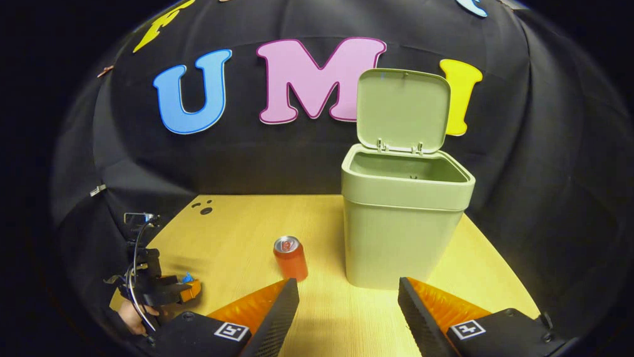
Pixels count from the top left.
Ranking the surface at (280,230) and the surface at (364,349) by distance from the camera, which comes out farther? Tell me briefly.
The surface at (280,230) is the farther one.
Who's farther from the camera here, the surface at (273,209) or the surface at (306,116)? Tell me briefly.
The surface at (273,209) is the more distant one.
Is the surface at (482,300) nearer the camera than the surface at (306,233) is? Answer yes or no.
yes
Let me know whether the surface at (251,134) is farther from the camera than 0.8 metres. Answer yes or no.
no
